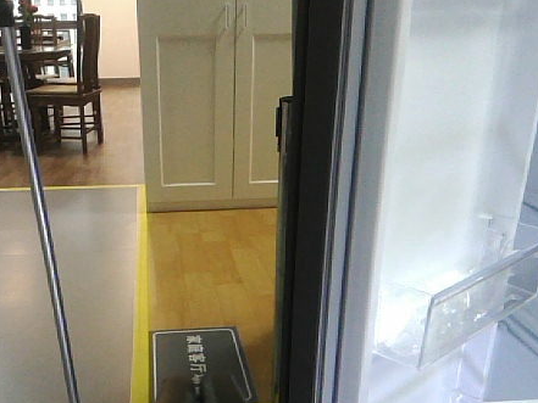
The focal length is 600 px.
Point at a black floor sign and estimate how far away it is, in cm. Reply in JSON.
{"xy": [192, 353], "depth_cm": 196.3}
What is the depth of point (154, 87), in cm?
307.9
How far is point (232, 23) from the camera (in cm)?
297.0
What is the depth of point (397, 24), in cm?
51.1
